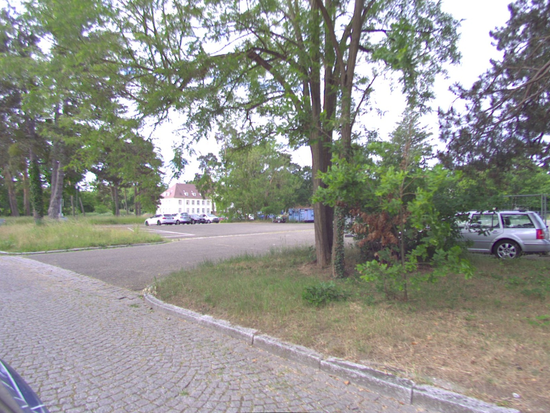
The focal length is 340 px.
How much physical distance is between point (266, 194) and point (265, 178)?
2572mm

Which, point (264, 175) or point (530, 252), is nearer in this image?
point (530, 252)

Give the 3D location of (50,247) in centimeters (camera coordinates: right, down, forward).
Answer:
(-942, 170, 1461)

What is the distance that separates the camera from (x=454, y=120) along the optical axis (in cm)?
683

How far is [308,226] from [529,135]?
30800 millimetres

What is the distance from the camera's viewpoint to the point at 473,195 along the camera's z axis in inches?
271

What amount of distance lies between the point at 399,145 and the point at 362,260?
4.16 metres

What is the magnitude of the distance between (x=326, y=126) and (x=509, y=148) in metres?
5.78

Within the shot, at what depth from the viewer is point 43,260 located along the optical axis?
12.1 metres

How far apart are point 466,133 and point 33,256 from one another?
1493 centimetres

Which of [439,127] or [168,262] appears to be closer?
[439,127]

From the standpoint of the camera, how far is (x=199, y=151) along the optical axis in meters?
6.54

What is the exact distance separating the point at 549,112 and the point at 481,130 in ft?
4.23

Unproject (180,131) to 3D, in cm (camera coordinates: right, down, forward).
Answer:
(-198, -152, 724)

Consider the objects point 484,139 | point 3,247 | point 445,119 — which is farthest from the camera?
point 3,247

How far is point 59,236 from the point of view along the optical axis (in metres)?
16.1

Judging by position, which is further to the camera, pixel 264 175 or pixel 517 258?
pixel 264 175

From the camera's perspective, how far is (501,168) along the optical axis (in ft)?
23.4

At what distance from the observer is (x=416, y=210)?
13.8 feet

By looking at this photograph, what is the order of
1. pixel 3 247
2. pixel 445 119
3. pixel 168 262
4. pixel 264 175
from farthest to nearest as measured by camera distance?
pixel 264 175 → pixel 3 247 → pixel 168 262 → pixel 445 119

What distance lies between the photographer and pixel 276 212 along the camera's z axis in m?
43.6

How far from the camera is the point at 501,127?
746cm

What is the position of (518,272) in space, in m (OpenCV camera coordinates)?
(5.32, 1.39, 7.39)
